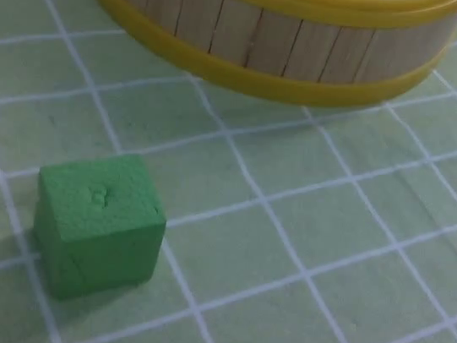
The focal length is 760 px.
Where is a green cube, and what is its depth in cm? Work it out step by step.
Pixel: (98, 221)
Opposite edges: (86, 161), (113, 287)
Apparent size = √((113 − 86)² + (287 − 161)²) = 129 px
Real size ≈ 4.5 cm
Depth = focal length × real size ÷ apparent size = 760 × 4.5 ÷ 129 = 26.5 cm
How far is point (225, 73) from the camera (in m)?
0.36
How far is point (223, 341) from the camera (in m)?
0.27
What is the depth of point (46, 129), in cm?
31.4
